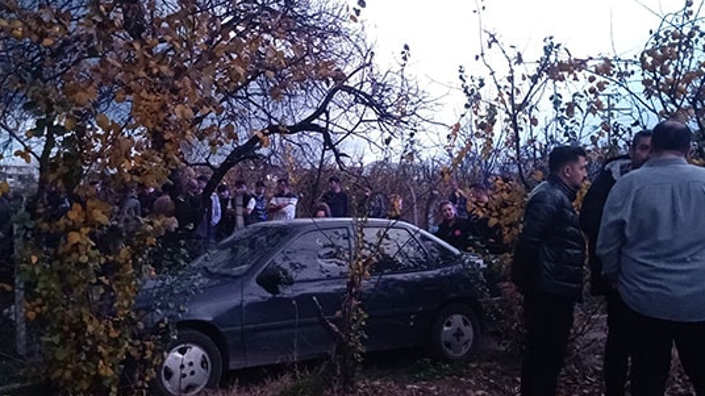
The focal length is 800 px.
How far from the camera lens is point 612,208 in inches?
175

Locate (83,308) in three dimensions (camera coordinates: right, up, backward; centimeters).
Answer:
(-151, -62, -445)

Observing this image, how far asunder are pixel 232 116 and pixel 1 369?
10.3 feet

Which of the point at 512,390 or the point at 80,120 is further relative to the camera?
the point at 512,390

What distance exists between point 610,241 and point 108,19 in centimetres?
306

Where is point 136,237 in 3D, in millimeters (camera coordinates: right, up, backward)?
(-1260, -230, -4617)

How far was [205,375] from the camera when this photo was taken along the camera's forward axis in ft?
20.0

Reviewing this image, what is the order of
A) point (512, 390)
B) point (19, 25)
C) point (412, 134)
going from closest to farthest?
point (19, 25) < point (512, 390) < point (412, 134)

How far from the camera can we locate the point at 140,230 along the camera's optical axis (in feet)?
15.1

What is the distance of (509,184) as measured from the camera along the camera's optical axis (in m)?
6.80

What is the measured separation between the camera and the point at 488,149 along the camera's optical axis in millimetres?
7412

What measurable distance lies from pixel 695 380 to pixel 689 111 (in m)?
3.23

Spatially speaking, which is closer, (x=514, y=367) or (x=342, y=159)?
(x=514, y=367)

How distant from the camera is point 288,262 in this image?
6.79 meters

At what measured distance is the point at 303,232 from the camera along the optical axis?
275 inches

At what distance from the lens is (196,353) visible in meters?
6.03

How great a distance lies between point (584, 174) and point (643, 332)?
1196 mm

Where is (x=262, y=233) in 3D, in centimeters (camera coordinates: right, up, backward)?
(-80, -32, -709)

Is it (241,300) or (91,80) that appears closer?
(91,80)

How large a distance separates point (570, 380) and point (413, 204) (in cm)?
633

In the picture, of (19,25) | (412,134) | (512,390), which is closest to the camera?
(19,25)

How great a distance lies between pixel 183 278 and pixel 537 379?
2372 mm

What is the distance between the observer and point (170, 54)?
4.57 meters
